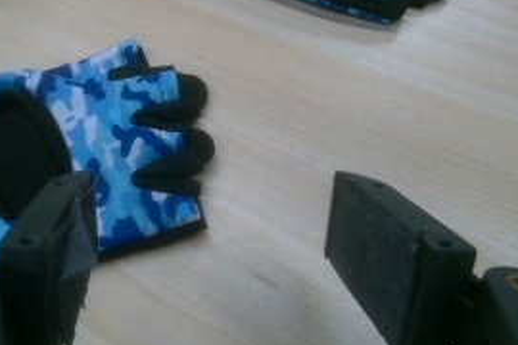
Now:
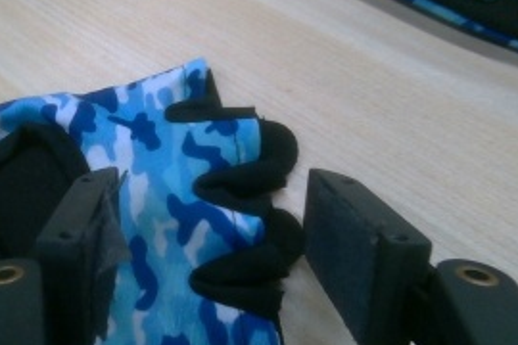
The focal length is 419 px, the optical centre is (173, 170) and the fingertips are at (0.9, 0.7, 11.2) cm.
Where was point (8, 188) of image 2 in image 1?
out of view
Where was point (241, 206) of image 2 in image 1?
[165, 126]
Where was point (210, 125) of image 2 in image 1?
[140, 77]
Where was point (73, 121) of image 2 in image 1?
[39, 86]
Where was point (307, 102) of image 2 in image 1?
[214, 63]
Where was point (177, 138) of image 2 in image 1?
[117, 90]
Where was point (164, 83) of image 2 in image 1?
[105, 56]
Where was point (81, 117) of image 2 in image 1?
[45, 82]
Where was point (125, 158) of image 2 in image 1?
[80, 107]
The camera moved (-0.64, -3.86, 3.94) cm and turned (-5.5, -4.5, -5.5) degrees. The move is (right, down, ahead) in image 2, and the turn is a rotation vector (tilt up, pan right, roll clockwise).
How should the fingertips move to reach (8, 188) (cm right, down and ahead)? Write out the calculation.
In image 1: out of view, so can't triangulate
Depth ≈ 11.8 cm
Right of the camera = (x − centre x) × depth / focal length = (8 − 173) × 11.8 / 419 = -4.6 cm
Down from the camera = (y − centre y) × depth / focal length = (188 − 170) × 11.8 / 419 = 0.5 cm
From the fingertips = (right, down, depth) − fingertips = (-4.6, 0.5, 11.8) − (0.9, 0.7, 11.2) = (-5.5, -0.2, 0.6) cm
Between the fingers? no
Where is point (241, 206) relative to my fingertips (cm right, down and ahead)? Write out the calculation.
In image 1: (165, 126)
Lens distortion: small
Corrected for the turn = (165, 126) rotated by (5.5, 4.5, 5.5) degrees = (204, 86)
Parallax in y = 86 − 206 = -120 px
Pixels from centre = 86 − 170 = -84 px
Depth = (focal length × move down − pixels from centre × move ahead) / parallax = (419 × (-3.86) − (-84) × 3.94) / (-120) = (-1617.34 − (-330.96)) / (-120) = -1286.38 / (-120) = 10.7 cm
Right of the camera = (x − centre x) × depth / focal length = (241 − 173) × 10.7 / 419 = 1.7 cm
Down from the camera = (y − centre y) × depth / focal length = (206 − 170) × 10.7 / 419 = 0.9 cm
From the fingertips = (right, down, depth) − fingertips = (1.7, 0.9, 10.7) − (0.9, 0.7, 11.2) = (0.8, 0.2, -0.5) cm
Between the fingers? yes
